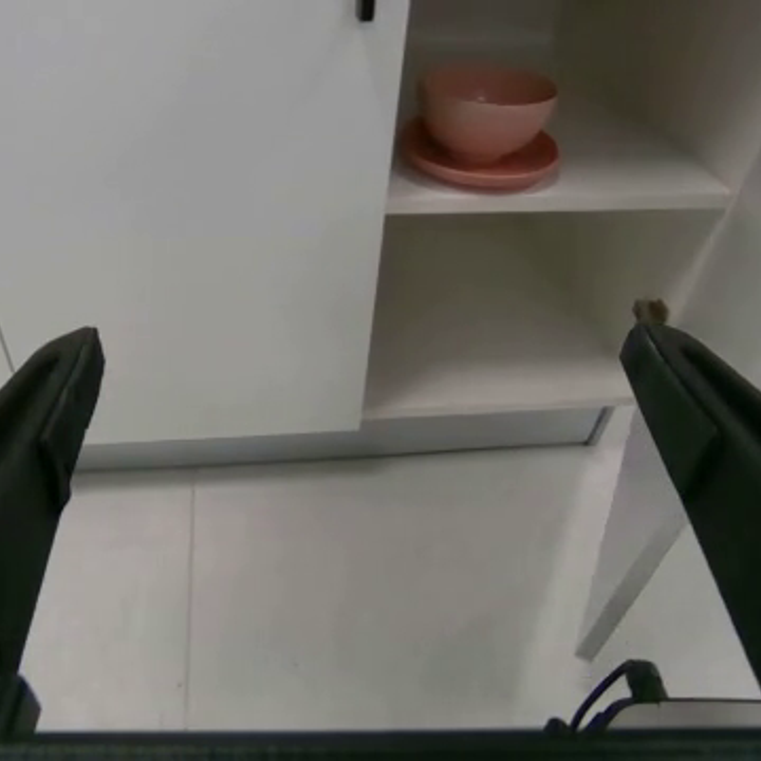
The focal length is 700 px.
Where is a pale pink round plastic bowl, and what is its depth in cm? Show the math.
Pixel: (470, 119)
Edge pixels: (423, 115), (550, 115)
Size in the image = 550 − 423 = 127 px
Actual size ≈ 12.4 cm
Distance = focal length × actual size / size in the image = 700 × 12.4 / 127 = 68.3 cm
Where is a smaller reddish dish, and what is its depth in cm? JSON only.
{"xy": [521, 170], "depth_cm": 69.6}
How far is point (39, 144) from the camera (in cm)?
57.2
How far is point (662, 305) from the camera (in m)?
0.822
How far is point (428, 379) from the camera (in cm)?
88.3
